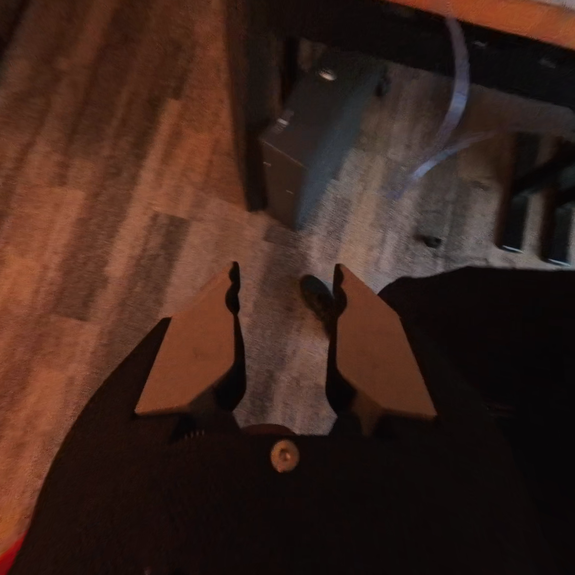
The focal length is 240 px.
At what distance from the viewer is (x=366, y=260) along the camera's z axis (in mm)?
1006

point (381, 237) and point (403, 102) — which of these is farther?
point (403, 102)

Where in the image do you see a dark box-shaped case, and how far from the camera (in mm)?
(314, 149), 586 mm

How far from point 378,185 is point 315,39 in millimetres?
727

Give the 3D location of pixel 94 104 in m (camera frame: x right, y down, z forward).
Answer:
(-0.830, -0.785, 1.037)

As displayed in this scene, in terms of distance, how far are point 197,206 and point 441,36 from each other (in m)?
0.893

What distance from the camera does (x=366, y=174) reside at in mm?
1047

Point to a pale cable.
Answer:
(457,93)

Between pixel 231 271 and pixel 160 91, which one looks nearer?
pixel 231 271

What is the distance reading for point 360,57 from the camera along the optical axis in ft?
2.012

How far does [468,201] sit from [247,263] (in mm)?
992

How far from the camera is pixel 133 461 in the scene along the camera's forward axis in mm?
52

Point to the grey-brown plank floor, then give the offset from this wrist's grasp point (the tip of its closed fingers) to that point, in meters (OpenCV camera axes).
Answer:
(109,155), offset (-0.752, -0.540, 0.865)

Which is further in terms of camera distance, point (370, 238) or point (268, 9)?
point (370, 238)

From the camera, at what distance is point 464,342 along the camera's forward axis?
0.268 m

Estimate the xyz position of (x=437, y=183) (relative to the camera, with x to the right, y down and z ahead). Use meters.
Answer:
(0.653, -0.455, 1.052)

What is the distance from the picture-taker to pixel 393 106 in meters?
1.084

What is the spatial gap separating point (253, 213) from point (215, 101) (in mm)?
538

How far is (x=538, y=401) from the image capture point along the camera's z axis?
18.1 centimetres

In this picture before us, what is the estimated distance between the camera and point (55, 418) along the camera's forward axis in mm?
900
